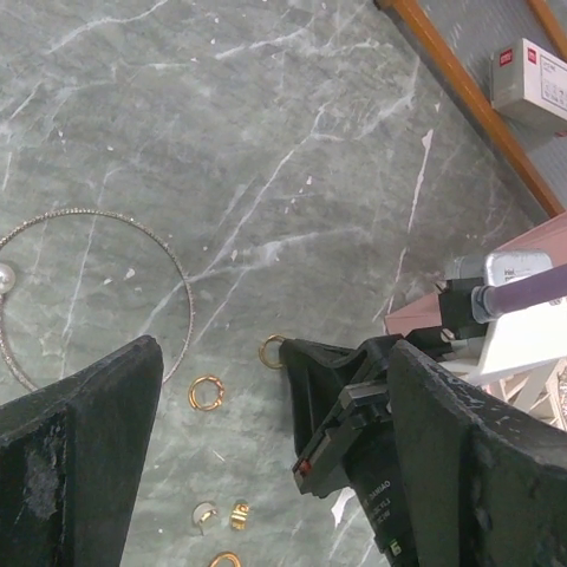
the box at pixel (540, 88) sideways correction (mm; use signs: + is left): -220
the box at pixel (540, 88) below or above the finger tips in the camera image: above
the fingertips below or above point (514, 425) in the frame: above
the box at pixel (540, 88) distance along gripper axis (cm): 33.9
